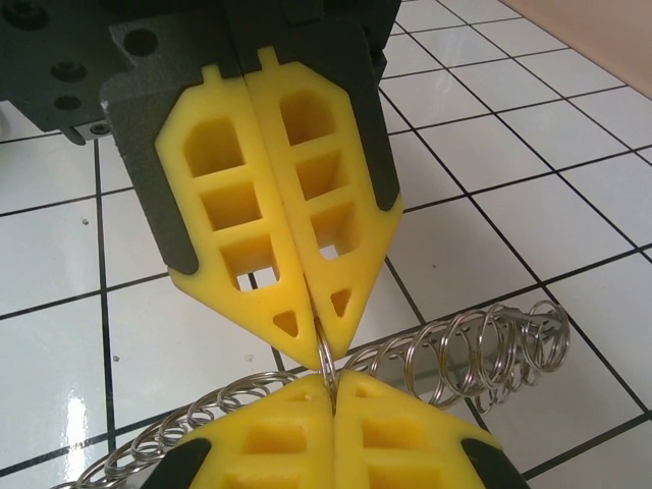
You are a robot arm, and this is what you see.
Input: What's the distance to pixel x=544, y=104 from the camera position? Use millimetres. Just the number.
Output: 452
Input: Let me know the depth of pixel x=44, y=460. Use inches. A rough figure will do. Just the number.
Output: 8
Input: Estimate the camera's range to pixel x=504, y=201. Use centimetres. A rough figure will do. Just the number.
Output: 35
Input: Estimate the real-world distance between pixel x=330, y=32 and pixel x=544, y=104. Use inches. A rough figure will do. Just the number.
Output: 18
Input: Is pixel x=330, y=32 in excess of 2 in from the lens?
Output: Yes
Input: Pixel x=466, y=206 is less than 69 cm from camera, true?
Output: Yes
